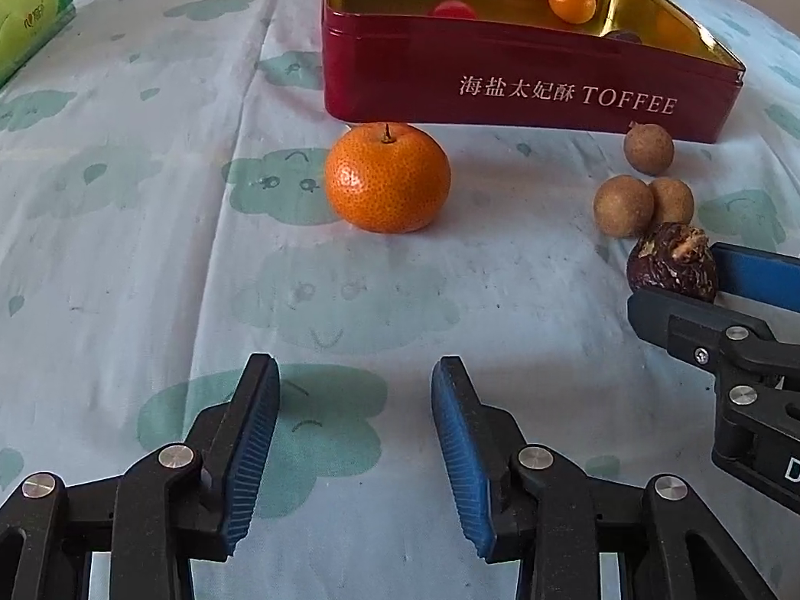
Work out whether the green tissue pack at [12, 7] or the patterned cloth at [16, 283] is the more distant one.

the green tissue pack

Does the large orange at [386, 173] measure less than 2 centimetres from side to side?

no

Camera-to-large orange at [386, 173] range?

approx. 14.3 centimetres

Work out how far the dark wrinkled fruit at [671, 259] is from the camera's viewpoint.

approx. 13.0 centimetres

